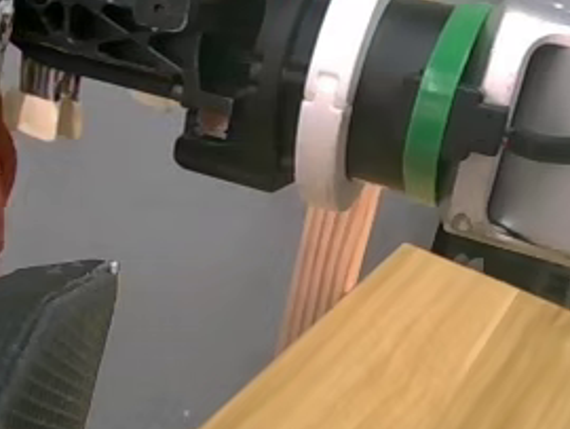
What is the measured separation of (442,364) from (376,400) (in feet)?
0.23

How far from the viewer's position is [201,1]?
0.583ft

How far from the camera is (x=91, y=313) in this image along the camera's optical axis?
95 mm

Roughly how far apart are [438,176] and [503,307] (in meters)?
0.50

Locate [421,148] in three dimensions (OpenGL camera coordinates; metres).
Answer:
(0.028, 0.013, -0.173)

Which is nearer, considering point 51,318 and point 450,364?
point 51,318

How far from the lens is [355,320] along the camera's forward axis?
61.3 cm

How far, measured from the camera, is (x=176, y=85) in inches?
7.52

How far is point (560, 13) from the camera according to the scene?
17.1 centimetres

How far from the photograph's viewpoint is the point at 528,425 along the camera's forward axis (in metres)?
0.52

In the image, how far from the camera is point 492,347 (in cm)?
59.8

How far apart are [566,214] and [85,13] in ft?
0.37

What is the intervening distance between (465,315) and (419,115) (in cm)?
48.8

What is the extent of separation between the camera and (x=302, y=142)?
18.8 cm

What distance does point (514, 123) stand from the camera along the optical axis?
6.86 inches

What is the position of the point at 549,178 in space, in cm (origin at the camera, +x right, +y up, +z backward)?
(5.6, 0.8, -17.4)

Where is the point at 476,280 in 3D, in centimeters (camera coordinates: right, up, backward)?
(15.9, -5.5, -68.8)

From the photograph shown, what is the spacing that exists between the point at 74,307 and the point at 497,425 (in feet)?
1.55
